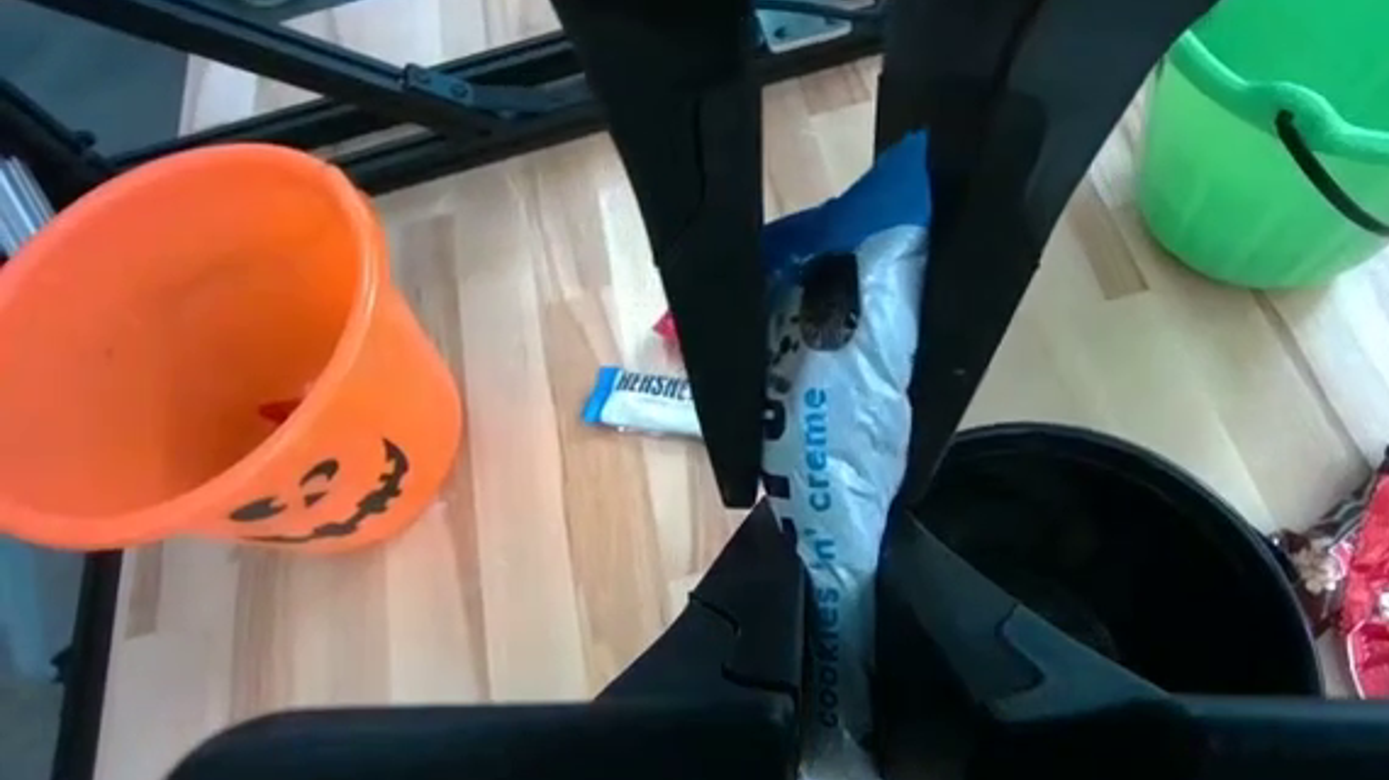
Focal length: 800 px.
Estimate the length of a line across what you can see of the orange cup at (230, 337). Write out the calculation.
Physical size ≈ 15.8 cm
Edge pixels: (230, 147), (230, 537)
Size in pixels = 537 − 147 = 390 px
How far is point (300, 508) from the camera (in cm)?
30.5
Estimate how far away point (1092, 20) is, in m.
0.07
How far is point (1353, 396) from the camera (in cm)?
35.8
